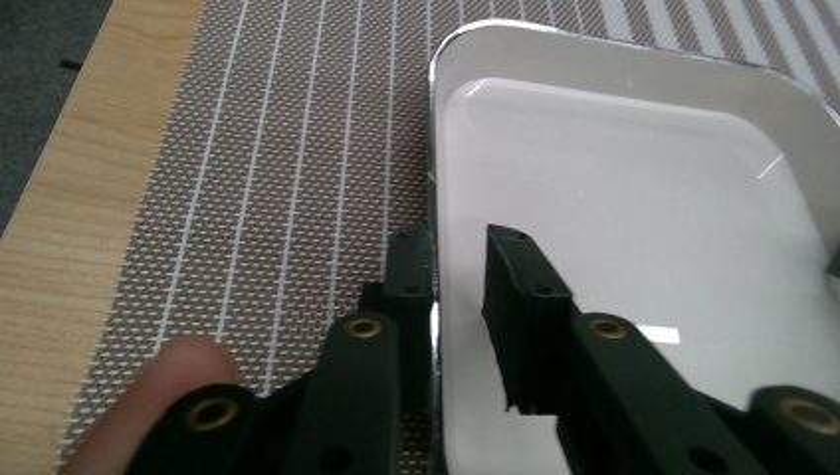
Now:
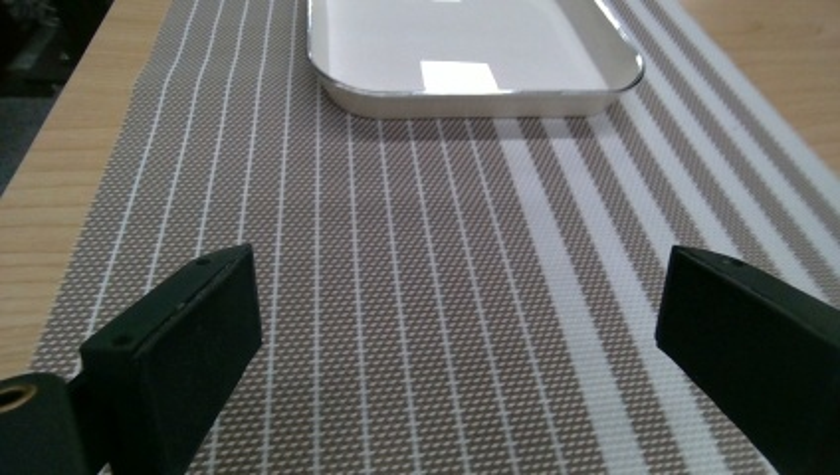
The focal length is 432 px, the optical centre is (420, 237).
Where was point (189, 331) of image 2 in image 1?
on the gripper
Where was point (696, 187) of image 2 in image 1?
out of view
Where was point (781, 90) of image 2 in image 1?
out of view
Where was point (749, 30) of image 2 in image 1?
out of view
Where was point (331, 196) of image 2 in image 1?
out of view
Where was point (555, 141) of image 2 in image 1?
out of view
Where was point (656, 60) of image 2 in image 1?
out of view
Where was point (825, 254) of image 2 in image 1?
out of view
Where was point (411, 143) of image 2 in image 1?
out of view
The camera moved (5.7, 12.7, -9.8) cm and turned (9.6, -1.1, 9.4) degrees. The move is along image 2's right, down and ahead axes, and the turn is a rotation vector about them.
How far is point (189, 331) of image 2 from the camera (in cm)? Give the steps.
Same point in image 1: it moves with the camera, so can't triangulate
Estimated depth: about 6.5 cm
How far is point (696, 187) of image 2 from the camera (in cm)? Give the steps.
Same point in image 1: out of view, so can't triangulate
Estimated depth: about 17.8 cm
